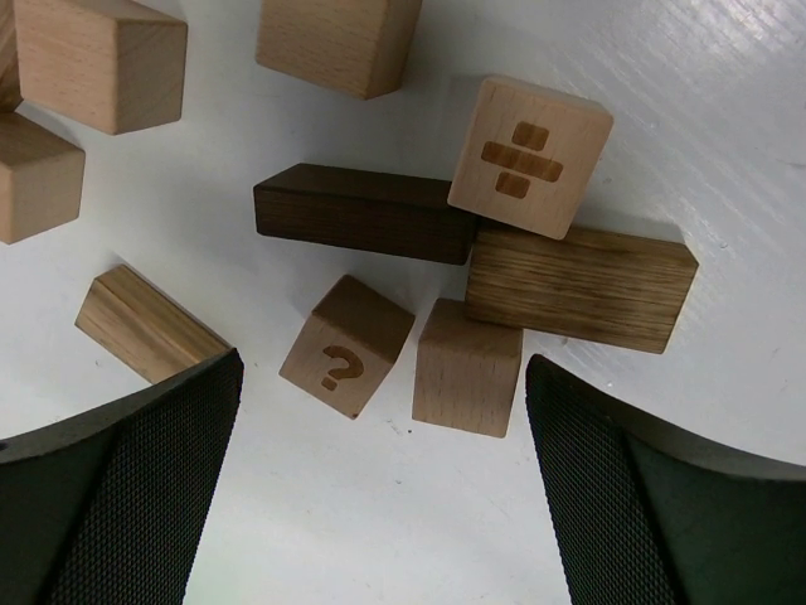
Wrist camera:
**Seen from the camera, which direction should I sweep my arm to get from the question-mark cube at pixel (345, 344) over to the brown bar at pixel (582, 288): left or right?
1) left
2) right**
2)

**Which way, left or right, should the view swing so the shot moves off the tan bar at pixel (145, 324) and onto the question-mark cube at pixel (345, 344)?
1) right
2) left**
1)

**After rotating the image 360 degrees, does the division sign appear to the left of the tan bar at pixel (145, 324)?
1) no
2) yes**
1)

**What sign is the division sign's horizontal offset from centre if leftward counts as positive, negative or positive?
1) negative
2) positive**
1)

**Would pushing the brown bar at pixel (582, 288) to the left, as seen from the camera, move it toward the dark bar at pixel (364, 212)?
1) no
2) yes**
2)

